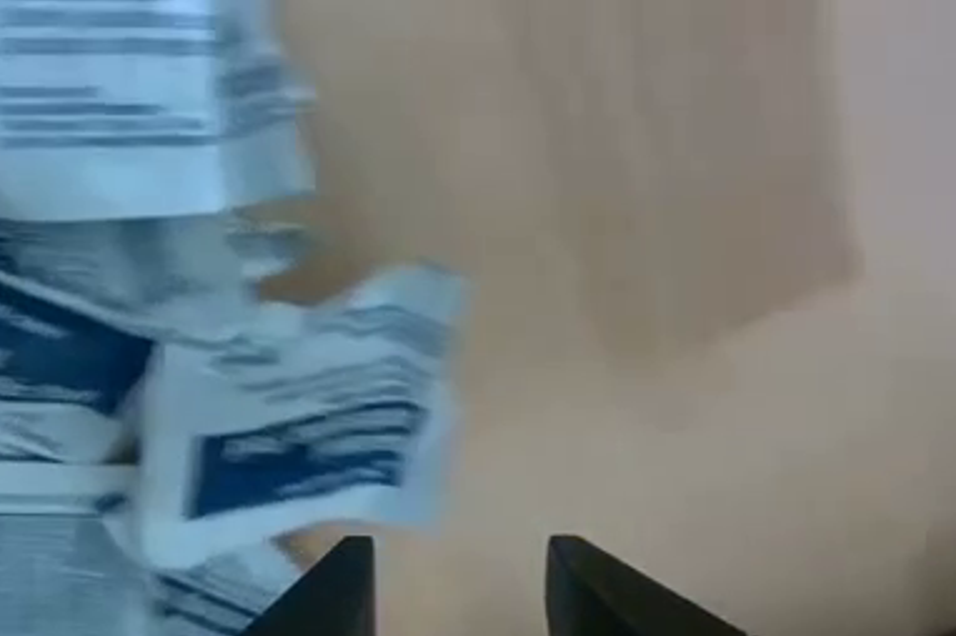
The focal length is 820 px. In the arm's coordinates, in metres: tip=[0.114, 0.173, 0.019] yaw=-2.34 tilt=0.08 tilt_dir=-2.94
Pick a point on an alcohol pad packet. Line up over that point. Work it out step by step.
Alcohol pad packet: at (296, 419)
Spot straight below the gripper: (454, 475)
Error right in the image ≈ -0.025 m
Error up in the image ≈ 0.016 m
Image right, in the arm's axes = (cos(yaw), sin(yaw)) = (cos(-2.34), sin(-2.34)) = (-0.696, -0.718)
Image up, in the arm's axes = (-sin(yaw), cos(yaw)) = (0.718, -0.696)
Move = error right · image right + error up · image up = -0.025 · (-0.696, -0.718) + 0.016 · (0.718, -0.696) = (0.029, 0.007) m
Target = tip + move = (0.114, 0.173) + (0.029, 0.007) = (0.143, 0.180) m
Length of the move = √(0.029² + 0.007²) = 0.030 m
Already lined up (within 0.02 m)? 0.030 ≥ 0.02, so no
